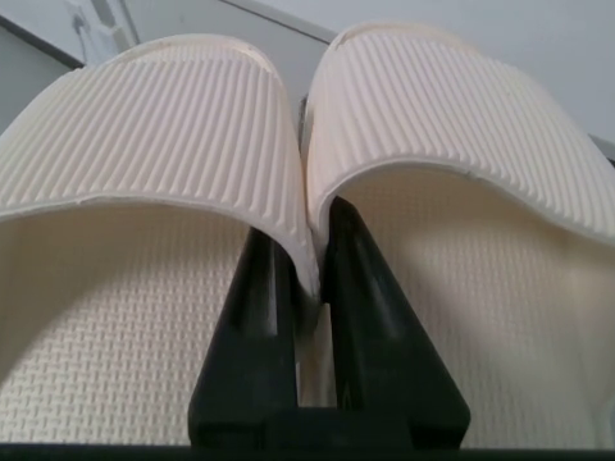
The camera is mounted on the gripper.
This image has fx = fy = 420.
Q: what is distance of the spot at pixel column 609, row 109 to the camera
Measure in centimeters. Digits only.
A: 26.4
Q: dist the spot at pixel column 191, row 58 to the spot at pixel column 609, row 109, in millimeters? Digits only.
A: 249
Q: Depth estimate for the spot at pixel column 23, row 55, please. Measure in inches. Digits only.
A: 62.4
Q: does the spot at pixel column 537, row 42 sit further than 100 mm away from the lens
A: Yes.
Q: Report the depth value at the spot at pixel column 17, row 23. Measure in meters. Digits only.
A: 1.547
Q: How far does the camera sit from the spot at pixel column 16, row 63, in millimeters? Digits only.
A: 1571
